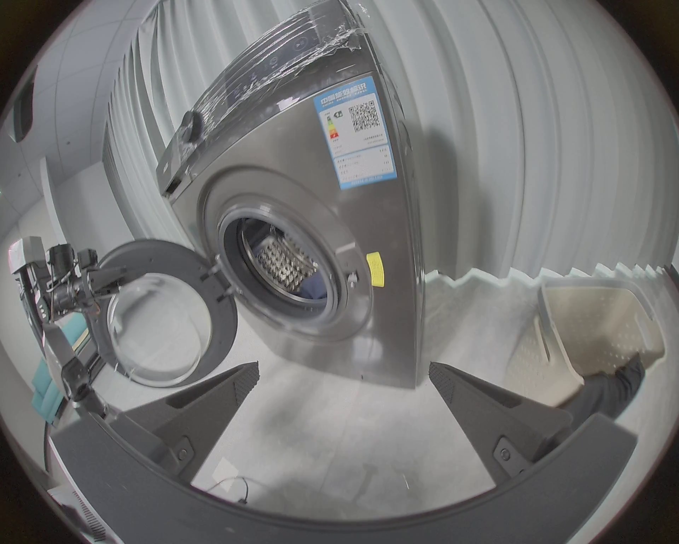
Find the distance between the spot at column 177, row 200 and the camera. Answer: The camera sees the spot at column 177, row 200 at a depth of 13.9 inches.
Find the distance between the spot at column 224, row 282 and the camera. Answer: The camera sees the spot at column 224, row 282 at a depth of 18.4 inches.
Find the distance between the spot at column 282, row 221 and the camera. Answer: The camera sees the spot at column 282, row 221 at a depth of 11.0 inches.
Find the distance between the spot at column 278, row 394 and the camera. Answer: The camera sees the spot at column 278, row 394 at a depth of 23.8 inches.
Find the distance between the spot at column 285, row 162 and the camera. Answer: The camera sees the spot at column 285, row 162 at a depth of 8.4 inches.
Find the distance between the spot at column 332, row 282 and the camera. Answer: The camera sees the spot at column 332, row 282 at a depth of 12.6 inches.
